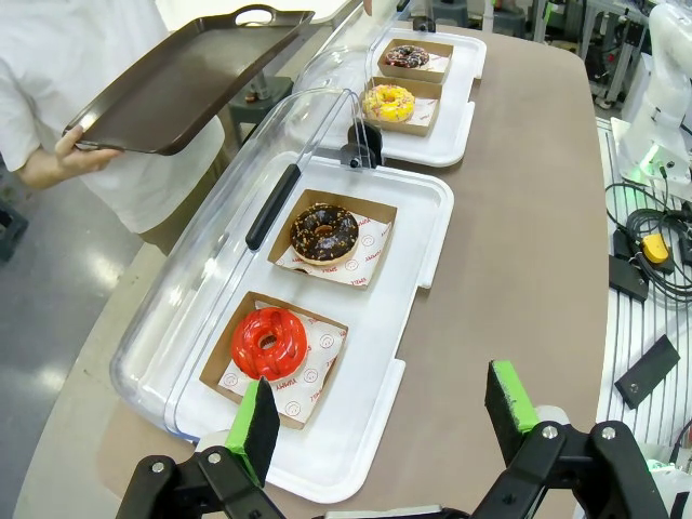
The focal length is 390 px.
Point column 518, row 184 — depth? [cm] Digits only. 57.2
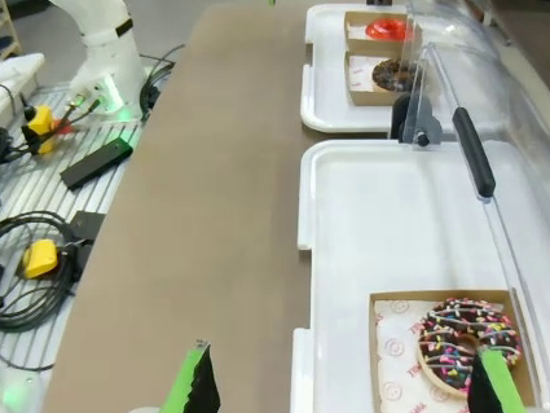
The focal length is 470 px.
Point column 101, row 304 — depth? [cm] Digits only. 48.8
